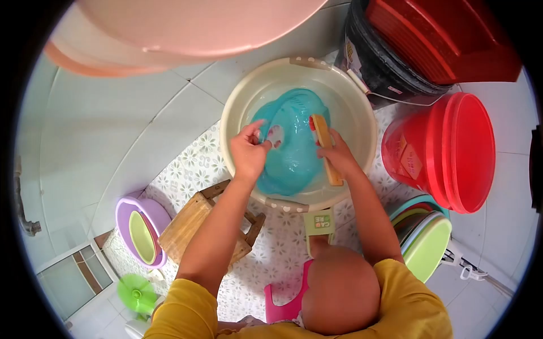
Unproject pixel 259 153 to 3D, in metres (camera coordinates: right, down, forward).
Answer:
(-0.037, -0.030, 0.314)

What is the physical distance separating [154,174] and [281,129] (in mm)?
613

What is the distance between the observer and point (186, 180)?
65.4 cm

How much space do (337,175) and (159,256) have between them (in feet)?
2.47

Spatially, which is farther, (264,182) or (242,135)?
(264,182)

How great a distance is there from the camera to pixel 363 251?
0.32 metres

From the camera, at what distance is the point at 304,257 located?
650mm

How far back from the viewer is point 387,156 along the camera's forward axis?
54.8 centimetres

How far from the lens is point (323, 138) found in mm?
431

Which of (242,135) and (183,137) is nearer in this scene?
(242,135)

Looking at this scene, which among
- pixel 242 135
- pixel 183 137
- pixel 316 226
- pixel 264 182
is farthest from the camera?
pixel 183 137

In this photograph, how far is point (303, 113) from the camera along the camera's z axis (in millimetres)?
529

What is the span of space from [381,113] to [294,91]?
0.43m

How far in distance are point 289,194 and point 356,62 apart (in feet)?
1.30

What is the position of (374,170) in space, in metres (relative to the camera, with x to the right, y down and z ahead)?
(0.367, 0.002, 0.605)

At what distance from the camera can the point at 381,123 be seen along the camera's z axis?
22.78 inches

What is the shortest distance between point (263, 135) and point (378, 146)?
488mm

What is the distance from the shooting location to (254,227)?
0.51 meters

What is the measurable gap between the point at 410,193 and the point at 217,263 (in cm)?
73.6

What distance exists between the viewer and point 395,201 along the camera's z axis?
0.62 metres

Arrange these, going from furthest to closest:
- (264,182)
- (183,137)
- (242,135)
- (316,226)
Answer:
(183,137), (316,226), (264,182), (242,135)

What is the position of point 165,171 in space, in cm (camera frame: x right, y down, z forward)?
(-51.0, 1.0, 65.6)

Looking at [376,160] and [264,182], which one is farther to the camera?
[376,160]
